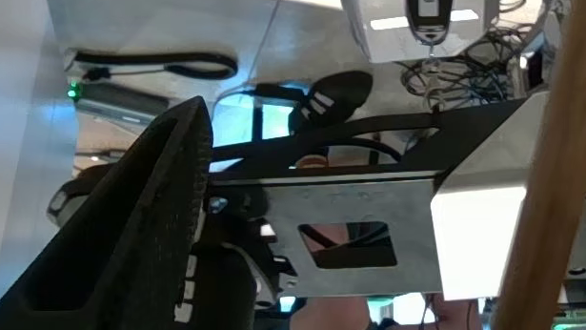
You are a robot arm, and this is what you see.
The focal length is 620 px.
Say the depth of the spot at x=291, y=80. About 139.9 cm from the camera.
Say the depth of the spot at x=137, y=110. About 139.9 cm from the camera.
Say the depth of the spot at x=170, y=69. About 131.4 cm from the camera.
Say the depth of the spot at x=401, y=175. About 31.4 cm from the camera.
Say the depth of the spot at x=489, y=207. About 30.9 cm from the camera.
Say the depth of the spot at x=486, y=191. About 30.0 cm from the camera.
